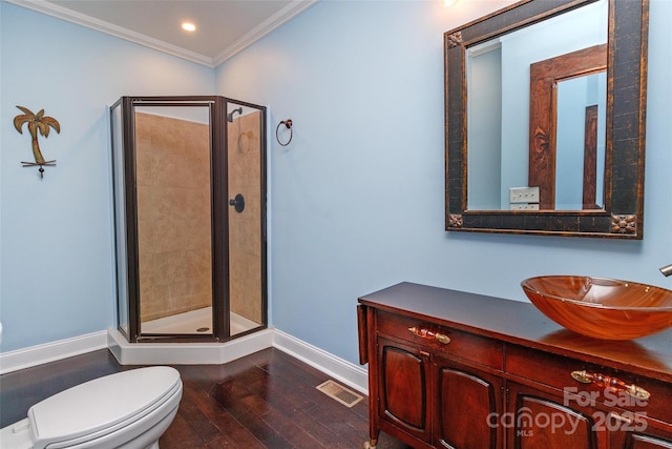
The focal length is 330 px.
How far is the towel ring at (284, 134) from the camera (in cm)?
260.8
